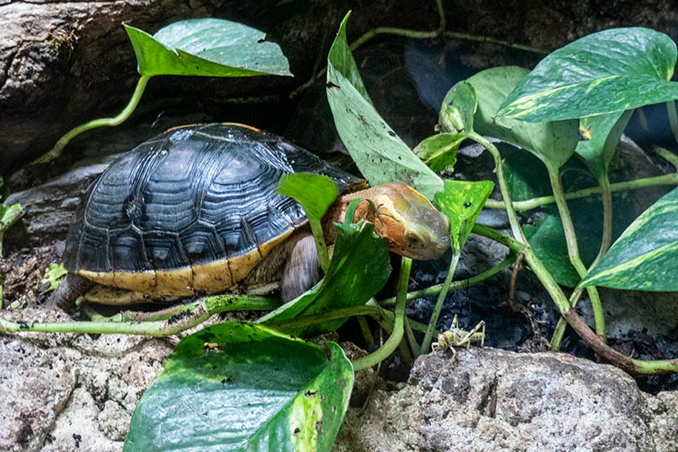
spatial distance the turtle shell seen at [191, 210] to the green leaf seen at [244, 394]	135 mm
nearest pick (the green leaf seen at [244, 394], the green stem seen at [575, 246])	the green leaf
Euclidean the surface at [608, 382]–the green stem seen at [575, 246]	95 mm
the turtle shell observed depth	474 mm
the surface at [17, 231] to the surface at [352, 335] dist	219 mm
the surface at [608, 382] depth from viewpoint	389 mm
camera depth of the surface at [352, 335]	464 mm
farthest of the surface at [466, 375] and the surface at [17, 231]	the surface at [17, 231]
